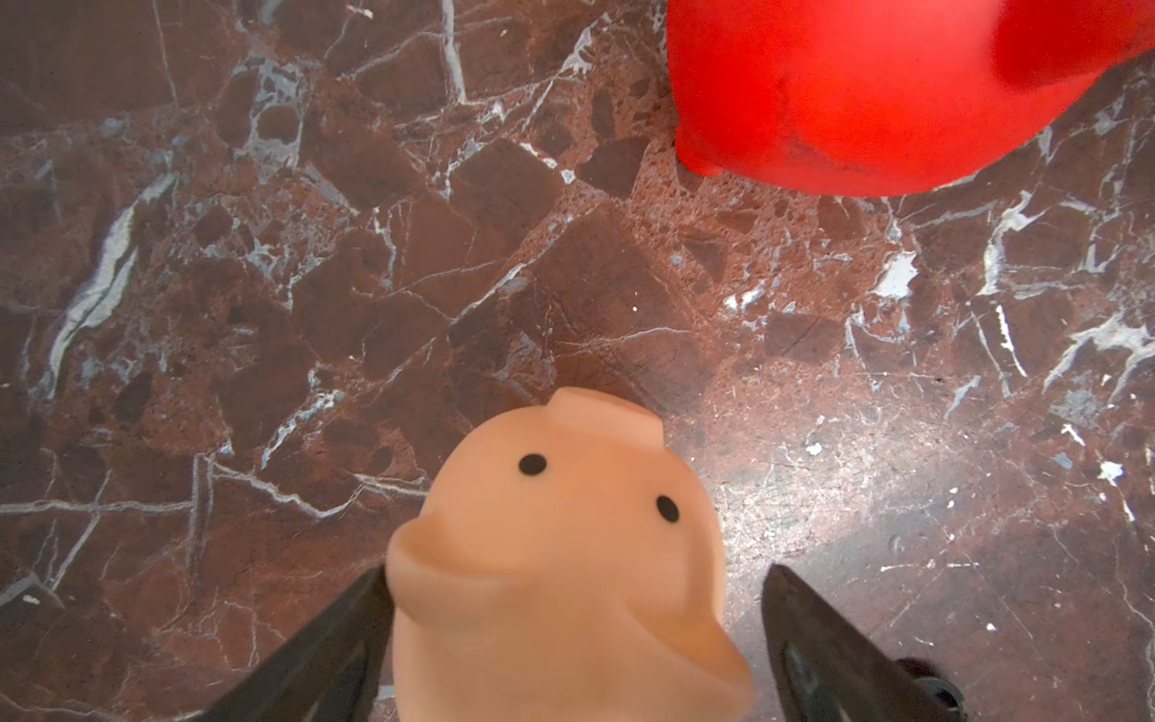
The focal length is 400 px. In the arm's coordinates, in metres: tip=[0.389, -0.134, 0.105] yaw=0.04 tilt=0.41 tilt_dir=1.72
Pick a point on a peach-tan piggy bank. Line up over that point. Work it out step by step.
Peach-tan piggy bank: pixel (555, 565)
Going straight down, the gripper lands at: (584, 461)
Error right in the picture ≈ -0.004 m
Error up in the picture ≈ 0.009 m (as if seen from straight overhead; perspective puts the point's pixel below the landing spot)
Picture right, in the arm's axes = (cos(yaw), sin(yaw)) = (cos(0.04), sin(0.04)) = (0.999, 0.040)
Picture up, in the arm's axes = (-sin(yaw), cos(yaw)) = (-0.040, 0.999)
Move = error right × picture right + error up × picture up = -0.004 × (0.999, 0.040) + 0.009 × (-0.040, 0.999) = (-0.004, 0.009) m
New position = tip + move = (0.389, -0.134) + (-0.004, 0.009) = (0.385, -0.125) m
Length of the move = √((-0.004)² + 0.009²) = 0.010 m
Lined up already (within 0.02 m)? 0.010 < 0.02, so yes
